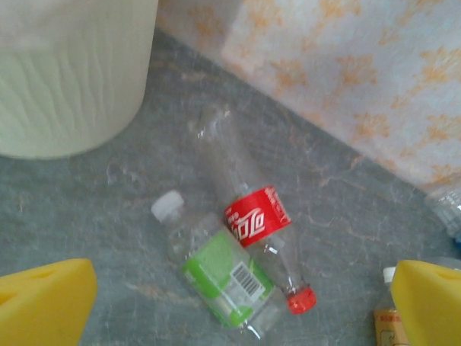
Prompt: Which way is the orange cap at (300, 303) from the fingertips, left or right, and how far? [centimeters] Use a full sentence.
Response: To be in line with the orange cap at (300, 303), the fingertips should slide 5.6 cm to the right.

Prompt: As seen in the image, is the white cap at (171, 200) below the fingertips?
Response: No.

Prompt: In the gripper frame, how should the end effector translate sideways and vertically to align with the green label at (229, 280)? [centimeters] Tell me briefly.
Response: It's 1.2 cm to the left and 13.8 cm down.

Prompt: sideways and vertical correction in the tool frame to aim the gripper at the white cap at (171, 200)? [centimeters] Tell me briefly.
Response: You'd move 7.1 cm to the left and 9.0 cm down.

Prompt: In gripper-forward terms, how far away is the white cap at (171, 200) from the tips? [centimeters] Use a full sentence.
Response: In the pointing direction, the distance still to close between the jaws and the white cap at (171, 200) is 18.0 cm.

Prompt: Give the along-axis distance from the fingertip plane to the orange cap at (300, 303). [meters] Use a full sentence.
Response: The approach-axis offset between the TCP and the orange cap at (300, 303) is 0.136 m.

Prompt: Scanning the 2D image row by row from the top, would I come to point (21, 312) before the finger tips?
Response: No.

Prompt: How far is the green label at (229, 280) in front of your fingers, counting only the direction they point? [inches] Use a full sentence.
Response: The remaining forward travel before the fingers are even with the green label at (229, 280) is 4.9 in.

